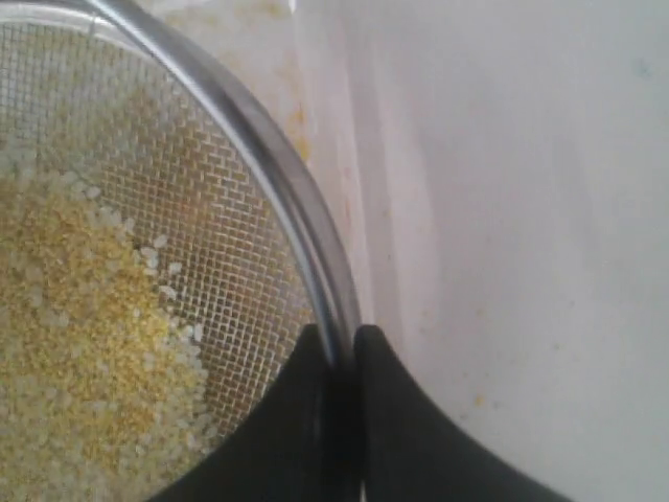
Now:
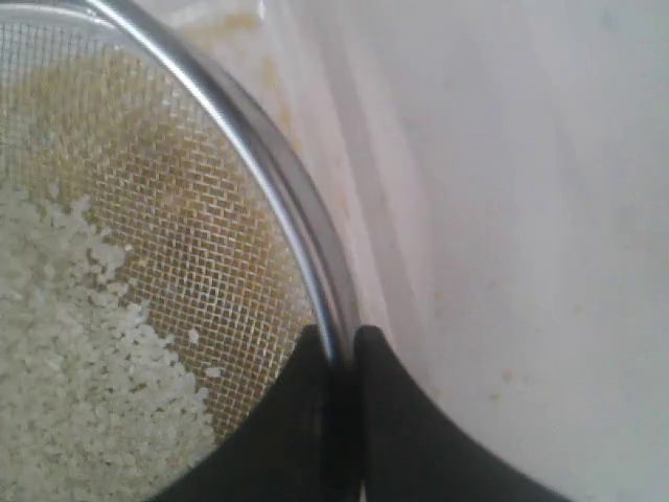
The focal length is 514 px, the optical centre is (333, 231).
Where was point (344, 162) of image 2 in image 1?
[353, 172]
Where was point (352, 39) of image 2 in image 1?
[379, 47]
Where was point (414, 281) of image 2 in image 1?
[406, 298]
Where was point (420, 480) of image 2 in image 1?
on the gripper
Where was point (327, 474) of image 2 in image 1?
on the gripper
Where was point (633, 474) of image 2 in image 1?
out of view
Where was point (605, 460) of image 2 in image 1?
out of view
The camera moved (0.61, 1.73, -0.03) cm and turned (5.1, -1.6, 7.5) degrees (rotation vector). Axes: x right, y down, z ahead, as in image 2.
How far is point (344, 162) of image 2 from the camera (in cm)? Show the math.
Match in image 1: (353, 172)
Lens distortion: small
Without the rotation = (353, 172) rotated by (-5.1, 1.6, -7.5) degrees = (362, 215)
Parallax in y = 215 − 162 = 53 px
Pixels from centre = 215 − 231 = -16 px
Depth = (focal length × move down − pixels from centre × move ahead) / parallax = (514 × 1.73 − (-16) × (-0.03)) / 53 = (889.22 − 0.48) / 53 = 888.74 / 53 = 16.8 cm
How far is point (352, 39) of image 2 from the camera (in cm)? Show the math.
Match in image 1: (379, 47)
Lens distortion: small
Without the rotation = (379, 47) rotated by (-5.1, 1.6, -7.5) degrees = (371, 92)
Parallax in y = 92 − 39 = 53 px
Pixels from centre = 92 − 231 = -139 px
Depth = (focal length × move down − pixels from centre × move ahead) / parallax = (514 × 1.73 − (-139) × (-0.03)) / 53 = (889.22 − 4.17) / 53 = 885.05 / 53 = 16.7 cm
